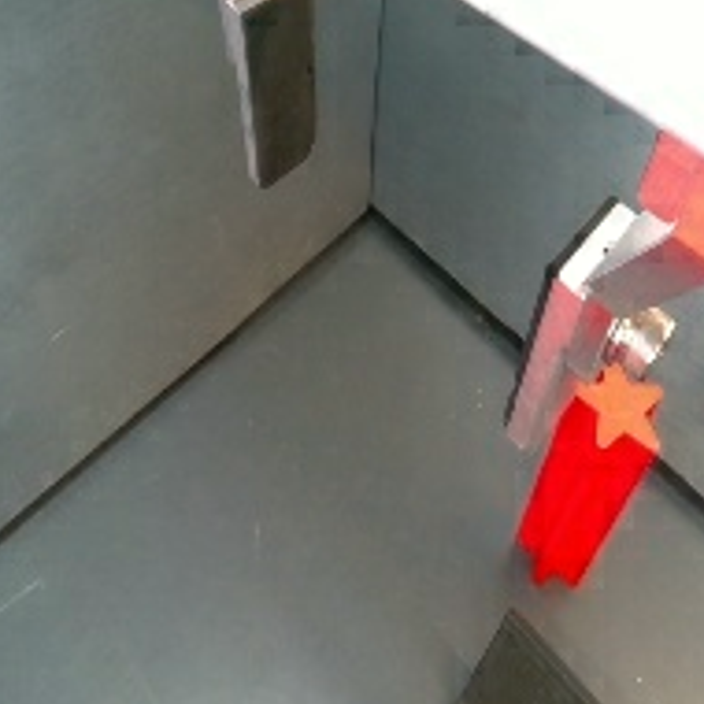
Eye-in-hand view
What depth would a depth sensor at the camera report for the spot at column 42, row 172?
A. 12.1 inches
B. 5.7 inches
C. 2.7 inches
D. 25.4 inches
A. 12.1 inches

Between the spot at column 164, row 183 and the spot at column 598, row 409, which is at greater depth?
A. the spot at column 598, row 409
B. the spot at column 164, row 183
B. the spot at column 164, row 183

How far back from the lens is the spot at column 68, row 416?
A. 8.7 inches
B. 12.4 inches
B. 12.4 inches

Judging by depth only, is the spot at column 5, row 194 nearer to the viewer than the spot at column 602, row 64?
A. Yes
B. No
B. No

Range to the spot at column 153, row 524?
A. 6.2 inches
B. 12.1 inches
B. 12.1 inches

